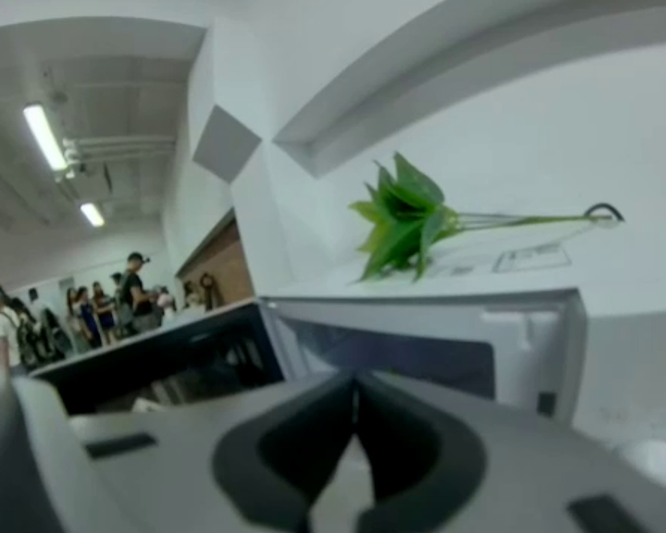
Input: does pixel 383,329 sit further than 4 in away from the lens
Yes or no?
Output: Yes
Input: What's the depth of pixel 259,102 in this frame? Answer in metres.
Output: Its depth is about 0.687 m.
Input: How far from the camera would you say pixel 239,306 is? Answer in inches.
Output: It's about 11.7 in away.
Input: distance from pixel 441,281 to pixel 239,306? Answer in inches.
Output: Just about 10.2 in.
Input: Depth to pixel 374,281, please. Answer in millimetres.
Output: 197 mm or so.
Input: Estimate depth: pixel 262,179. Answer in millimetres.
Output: Estimated at 747 mm.
